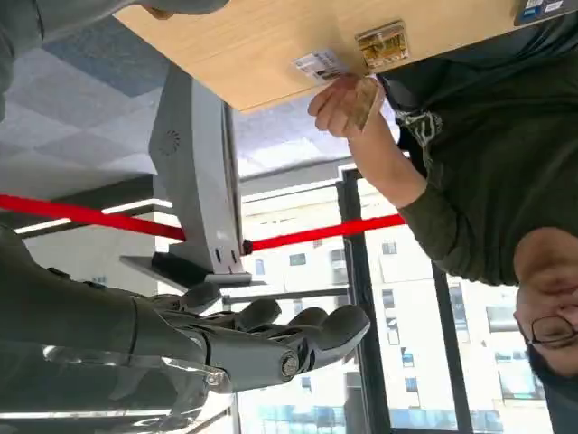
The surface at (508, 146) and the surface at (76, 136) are 2.47 meters apart.
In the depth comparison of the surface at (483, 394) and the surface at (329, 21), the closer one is the surface at (329, 21).
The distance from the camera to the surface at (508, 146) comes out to 0.76 meters.
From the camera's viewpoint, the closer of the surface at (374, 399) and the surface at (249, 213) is the surface at (374, 399).
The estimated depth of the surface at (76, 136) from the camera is 2.42 meters.
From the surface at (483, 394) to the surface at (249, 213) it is 2.54 meters.
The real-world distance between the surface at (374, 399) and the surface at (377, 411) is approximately 0.10 meters.
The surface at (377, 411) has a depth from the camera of 3.15 meters.
